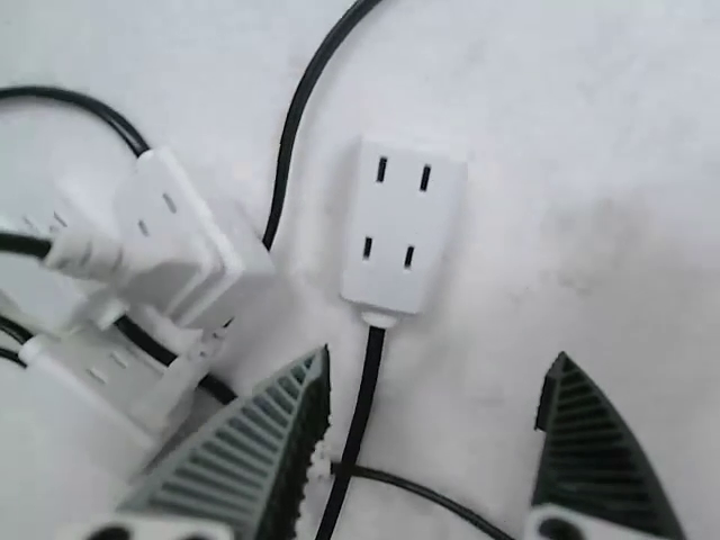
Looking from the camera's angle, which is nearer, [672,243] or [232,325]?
[672,243]

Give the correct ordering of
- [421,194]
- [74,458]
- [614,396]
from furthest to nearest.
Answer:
1. [74,458]
2. [614,396]
3. [421,194]

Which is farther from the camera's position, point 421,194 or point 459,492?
point 459,492

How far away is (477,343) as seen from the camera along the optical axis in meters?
0.162

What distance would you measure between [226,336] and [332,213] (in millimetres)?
59

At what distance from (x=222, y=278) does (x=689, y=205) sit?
13.1 centimetres

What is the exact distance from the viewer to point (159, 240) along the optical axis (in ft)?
0.435

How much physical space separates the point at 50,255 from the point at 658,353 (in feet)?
0.536

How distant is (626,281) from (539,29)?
0.076 meters

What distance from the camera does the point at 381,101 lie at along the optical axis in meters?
0.152

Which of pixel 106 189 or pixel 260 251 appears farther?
pixel 106 189

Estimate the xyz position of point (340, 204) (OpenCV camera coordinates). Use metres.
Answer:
(-0.006, -0.021, 0.160)

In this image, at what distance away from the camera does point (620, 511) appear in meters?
0.078

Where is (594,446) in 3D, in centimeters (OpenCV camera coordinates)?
(4.2, 3.2, 9.2)

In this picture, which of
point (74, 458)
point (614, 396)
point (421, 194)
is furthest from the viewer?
point (74, 458)

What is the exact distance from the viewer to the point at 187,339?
0.583 feet

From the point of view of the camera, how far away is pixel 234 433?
0.095m

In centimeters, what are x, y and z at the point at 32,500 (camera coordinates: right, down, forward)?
(-13.7, 9.6, 21.1)

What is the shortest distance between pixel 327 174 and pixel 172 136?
53mm

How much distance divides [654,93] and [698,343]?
0.073 meters

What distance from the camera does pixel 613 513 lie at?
0.257 ft

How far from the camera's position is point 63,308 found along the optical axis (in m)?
0.156

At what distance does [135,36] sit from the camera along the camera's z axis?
0.160 m
